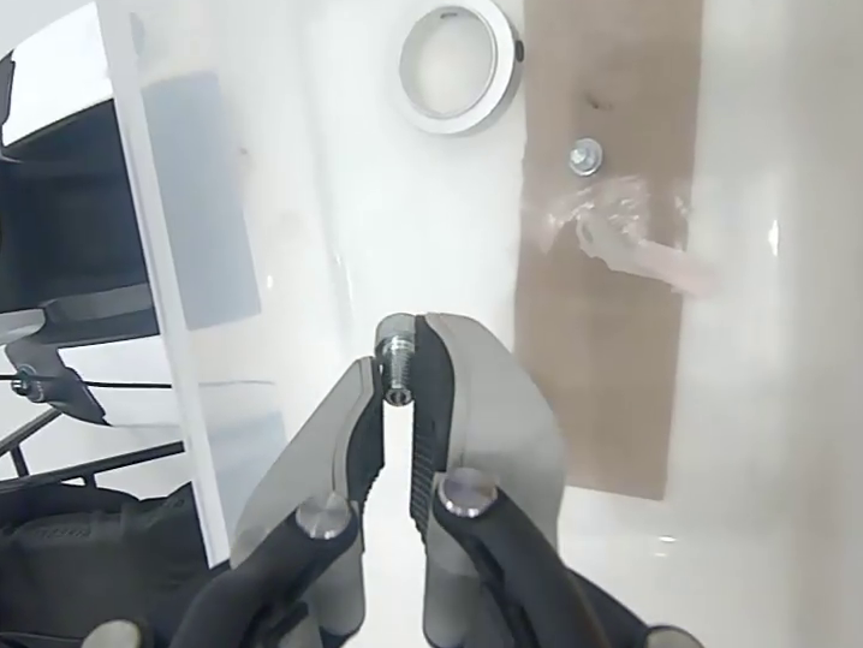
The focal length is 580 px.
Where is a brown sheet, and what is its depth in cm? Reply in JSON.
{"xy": [615, 375], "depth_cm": 22.5}
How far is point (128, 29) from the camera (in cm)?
16.5
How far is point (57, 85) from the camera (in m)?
0.769
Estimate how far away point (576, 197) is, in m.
0.216
